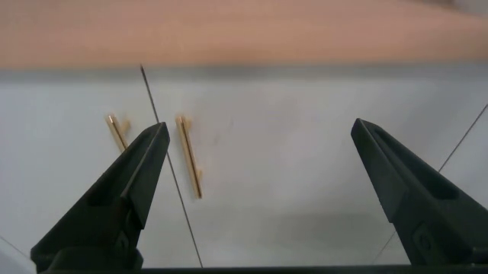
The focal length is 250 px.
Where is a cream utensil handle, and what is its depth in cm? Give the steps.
Position in the image: (119, 129)
Edge pixels: (112, 134), (129, 126)
Size in the image = sqrt((129 - 112)^2 + (134 - 126)^2) = 19 px
Physical size ≈ 2.2 cm
Distance from the camera = focal length * physical size / size in the image = 250 * 2.2 / 19 = 28.9 cm
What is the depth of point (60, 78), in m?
0.254
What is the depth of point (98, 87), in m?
0.263
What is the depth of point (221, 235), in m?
0.519
